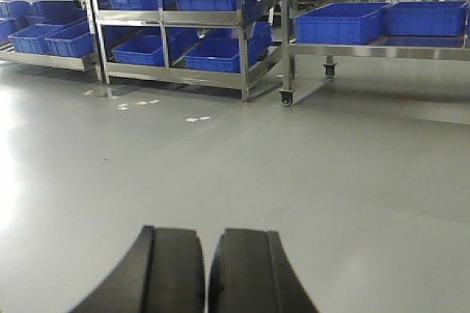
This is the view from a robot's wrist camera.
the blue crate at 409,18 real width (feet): 0.6
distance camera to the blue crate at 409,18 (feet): 9.5
